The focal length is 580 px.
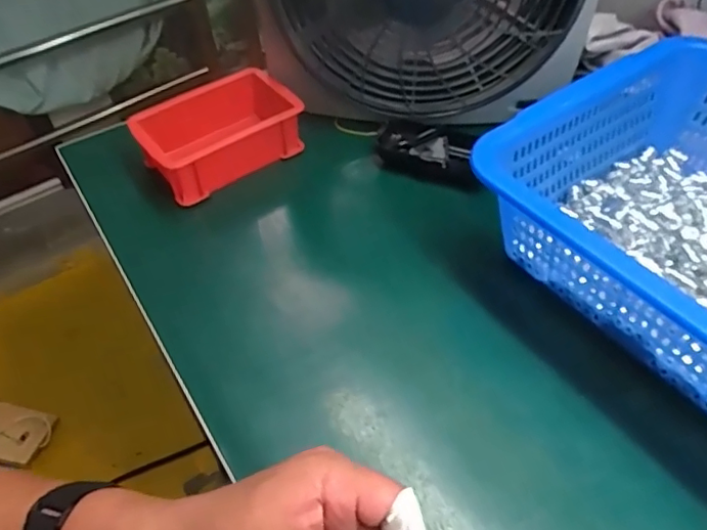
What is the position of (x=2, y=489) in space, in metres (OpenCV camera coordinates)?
(-0.198, 0.127, 0.317)

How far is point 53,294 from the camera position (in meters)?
1.61

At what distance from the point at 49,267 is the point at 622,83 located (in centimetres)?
152.3

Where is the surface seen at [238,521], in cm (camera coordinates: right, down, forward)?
(-5.0, 11.2, 25.0)

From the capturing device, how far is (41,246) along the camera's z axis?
1475 mm

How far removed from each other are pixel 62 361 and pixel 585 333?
1531 millimetres

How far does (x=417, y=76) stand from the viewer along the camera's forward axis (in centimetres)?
57.7

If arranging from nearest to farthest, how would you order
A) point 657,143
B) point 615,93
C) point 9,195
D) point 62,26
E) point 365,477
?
point 365,477 → point 615,93 → point 657,143 → point 62,26 → point 9,195

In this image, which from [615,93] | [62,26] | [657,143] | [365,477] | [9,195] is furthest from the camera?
[9,195]

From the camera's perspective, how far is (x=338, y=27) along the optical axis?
1.828ft

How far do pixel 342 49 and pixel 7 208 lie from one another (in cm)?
131.0

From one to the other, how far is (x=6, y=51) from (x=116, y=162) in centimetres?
98.2

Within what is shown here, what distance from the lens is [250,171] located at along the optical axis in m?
0.57

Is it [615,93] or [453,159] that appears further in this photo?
[453,159]

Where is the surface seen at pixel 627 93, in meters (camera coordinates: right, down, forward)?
(0.226, -0.142, 0.493)

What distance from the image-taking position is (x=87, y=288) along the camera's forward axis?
5.261 ft

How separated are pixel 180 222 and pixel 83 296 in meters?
1.23

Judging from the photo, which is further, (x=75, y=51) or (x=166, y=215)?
(x=75, y=51)

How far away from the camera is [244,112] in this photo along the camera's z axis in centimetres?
58.6

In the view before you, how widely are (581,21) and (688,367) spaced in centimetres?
30.9

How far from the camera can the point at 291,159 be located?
585 mm

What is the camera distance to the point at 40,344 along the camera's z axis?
1598 millimetres

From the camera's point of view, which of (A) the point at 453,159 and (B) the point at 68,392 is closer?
(A) the point at 453,159
